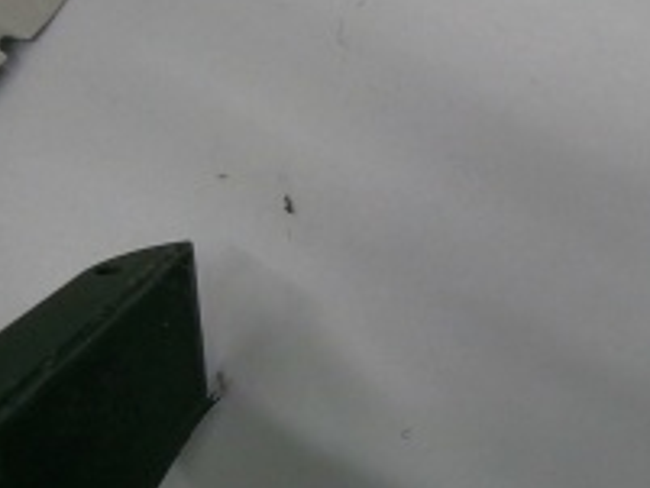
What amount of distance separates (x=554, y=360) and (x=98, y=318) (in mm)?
81

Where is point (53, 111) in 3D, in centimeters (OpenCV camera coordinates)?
(-6.3, -3.2, 18.2)

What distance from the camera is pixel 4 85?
190 mm

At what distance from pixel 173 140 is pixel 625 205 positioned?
0.331ft

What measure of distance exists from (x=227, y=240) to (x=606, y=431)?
3.39 inches

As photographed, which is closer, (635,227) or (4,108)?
(635,227)

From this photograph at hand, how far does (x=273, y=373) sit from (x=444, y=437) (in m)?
0.036

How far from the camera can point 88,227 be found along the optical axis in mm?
169

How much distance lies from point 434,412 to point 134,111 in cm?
9.9

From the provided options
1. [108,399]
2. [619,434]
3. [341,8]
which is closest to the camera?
[108,399]

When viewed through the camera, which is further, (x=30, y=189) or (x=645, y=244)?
(x=30, y=189)

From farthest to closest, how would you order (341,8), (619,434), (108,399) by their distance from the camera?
(341,8), (619,434), (108,399)

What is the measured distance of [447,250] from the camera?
139mm

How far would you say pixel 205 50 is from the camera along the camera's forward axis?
0.173 meters

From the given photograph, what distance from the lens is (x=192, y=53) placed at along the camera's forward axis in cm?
17.4

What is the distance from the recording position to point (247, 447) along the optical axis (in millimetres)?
137

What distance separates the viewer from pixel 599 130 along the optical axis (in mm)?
135

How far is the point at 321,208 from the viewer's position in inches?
5.95

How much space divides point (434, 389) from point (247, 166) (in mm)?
64

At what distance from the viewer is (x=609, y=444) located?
11.9cm

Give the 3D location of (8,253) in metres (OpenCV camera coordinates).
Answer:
(-0.069, 0.002, 0.174)

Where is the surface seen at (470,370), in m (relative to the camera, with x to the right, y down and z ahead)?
(0.028, 0.024, 0.131)

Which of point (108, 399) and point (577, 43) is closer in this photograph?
point (108, 399)
